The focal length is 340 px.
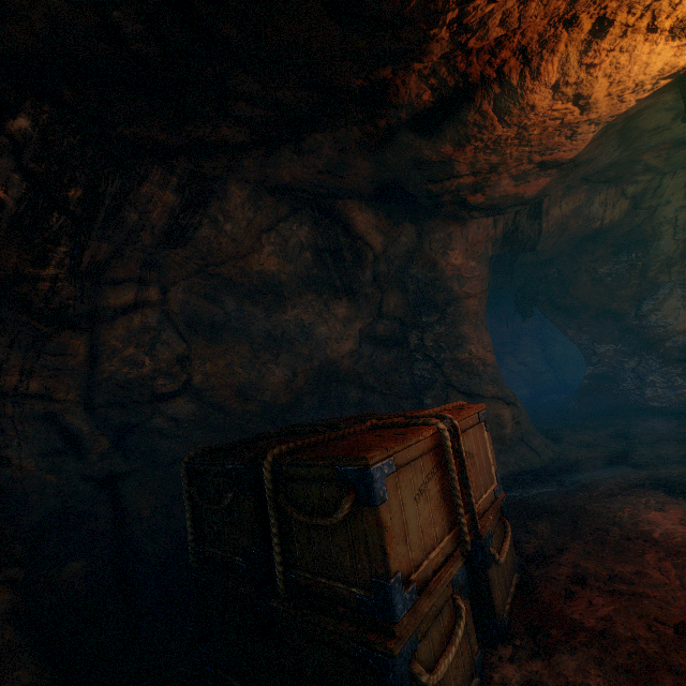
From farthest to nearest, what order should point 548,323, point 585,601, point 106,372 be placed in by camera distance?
point 548,323 → point 106,372 → point 585,601

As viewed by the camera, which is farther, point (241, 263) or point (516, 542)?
point (241, 263)

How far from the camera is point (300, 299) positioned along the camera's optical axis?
21.6 feet

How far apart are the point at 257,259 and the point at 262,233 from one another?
1.46 feet

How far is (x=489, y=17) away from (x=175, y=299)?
190 inches

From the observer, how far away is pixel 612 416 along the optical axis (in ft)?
30.2

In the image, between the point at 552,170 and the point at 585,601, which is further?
the point at 552,170

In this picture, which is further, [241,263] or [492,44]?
[241,263]

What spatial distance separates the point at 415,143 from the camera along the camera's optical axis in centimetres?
435

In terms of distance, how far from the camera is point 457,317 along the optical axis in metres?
6.92

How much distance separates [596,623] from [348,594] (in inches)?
85.4

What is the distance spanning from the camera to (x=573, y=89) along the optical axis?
11.1 feet

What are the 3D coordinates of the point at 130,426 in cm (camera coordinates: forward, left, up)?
(509, 315, -123)

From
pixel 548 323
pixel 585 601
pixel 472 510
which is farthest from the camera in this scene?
pixel 548 323

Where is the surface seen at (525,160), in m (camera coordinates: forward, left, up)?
(4.73, -2.52, 2.52)

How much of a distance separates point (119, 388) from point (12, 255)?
6.96 ft

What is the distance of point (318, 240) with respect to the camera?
6109 mm

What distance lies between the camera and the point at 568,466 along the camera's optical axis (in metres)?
6.29

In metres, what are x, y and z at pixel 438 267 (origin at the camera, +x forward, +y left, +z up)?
(6.86, -1.92, 1.51)

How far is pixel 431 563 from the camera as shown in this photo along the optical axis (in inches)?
83.3

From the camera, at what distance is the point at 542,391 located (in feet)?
52.3

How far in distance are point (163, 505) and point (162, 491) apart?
184 mm

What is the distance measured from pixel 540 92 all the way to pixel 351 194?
290 cm
